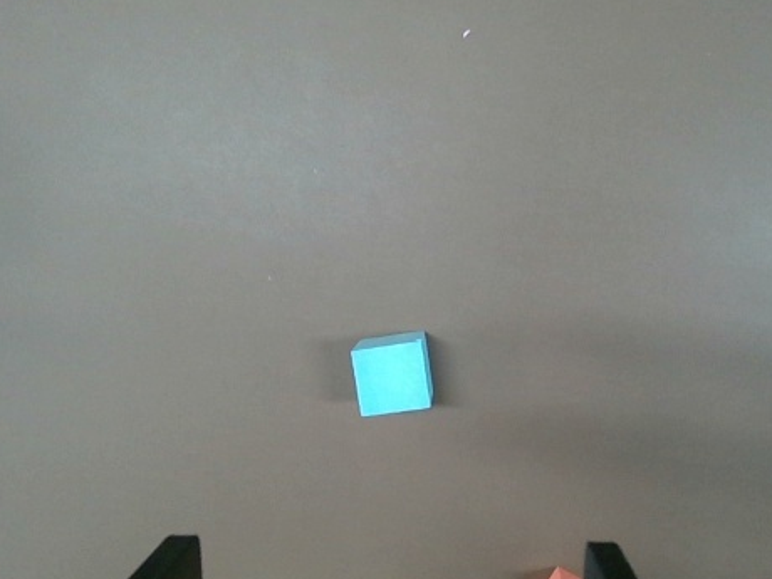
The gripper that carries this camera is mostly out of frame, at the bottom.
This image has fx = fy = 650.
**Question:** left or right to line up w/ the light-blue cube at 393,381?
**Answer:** Left, I think.

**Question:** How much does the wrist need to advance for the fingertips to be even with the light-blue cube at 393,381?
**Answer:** Looks like 396 mm.

